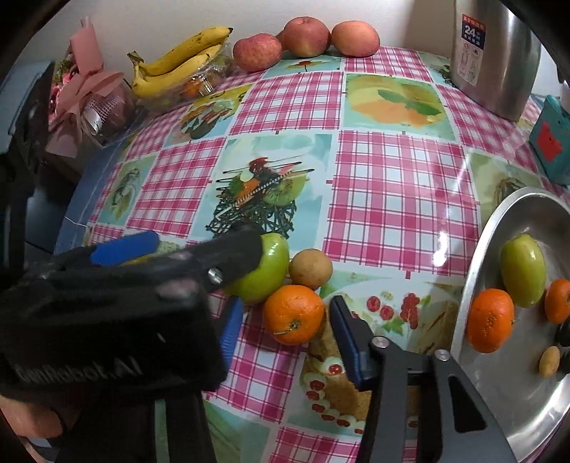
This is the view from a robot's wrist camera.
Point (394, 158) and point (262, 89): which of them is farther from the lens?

Point (262, 89).

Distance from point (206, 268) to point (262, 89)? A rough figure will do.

About 28 cm.

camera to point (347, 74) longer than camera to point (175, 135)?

No.

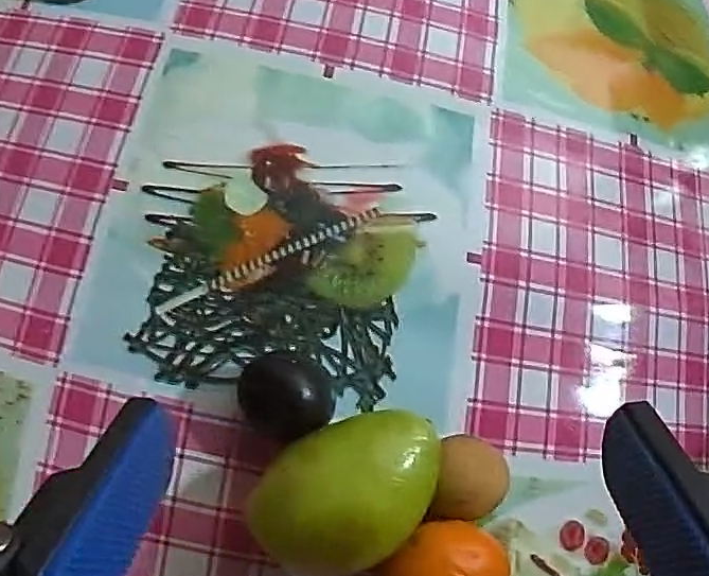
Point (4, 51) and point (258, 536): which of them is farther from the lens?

Point (4, 51).

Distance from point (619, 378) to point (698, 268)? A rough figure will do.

About 6 cm.

